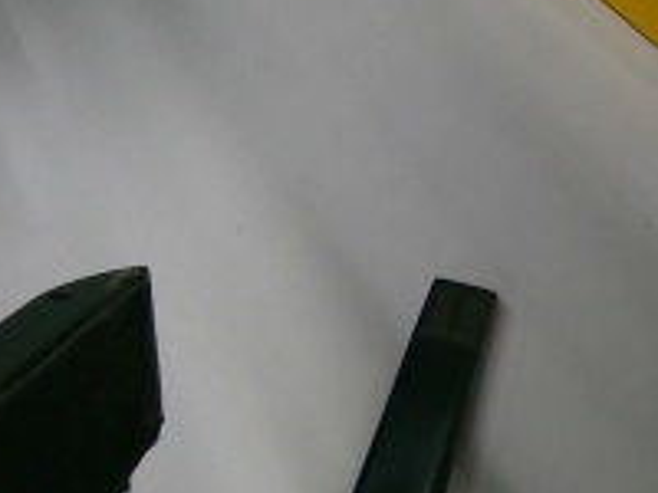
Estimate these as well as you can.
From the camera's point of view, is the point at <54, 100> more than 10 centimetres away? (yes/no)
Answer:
yes
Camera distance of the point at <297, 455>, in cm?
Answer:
Looks like 16.2 centimetres.
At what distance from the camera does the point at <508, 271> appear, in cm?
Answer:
I'd estimate 17.3 centimetres.
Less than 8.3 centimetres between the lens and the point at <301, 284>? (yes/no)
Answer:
no
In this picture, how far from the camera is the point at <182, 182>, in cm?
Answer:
Roughly 20.8 centimetres.
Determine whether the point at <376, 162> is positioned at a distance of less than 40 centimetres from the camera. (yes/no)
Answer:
yes
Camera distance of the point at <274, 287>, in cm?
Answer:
I'd say 18.5 centimetres.
